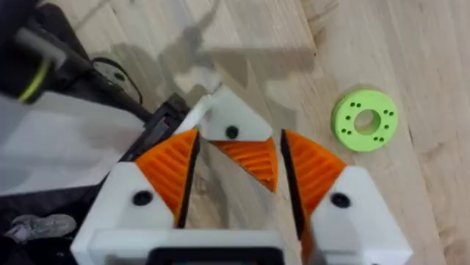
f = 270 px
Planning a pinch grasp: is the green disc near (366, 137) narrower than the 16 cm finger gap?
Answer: Yes.
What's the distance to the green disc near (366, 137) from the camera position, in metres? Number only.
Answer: 0.381
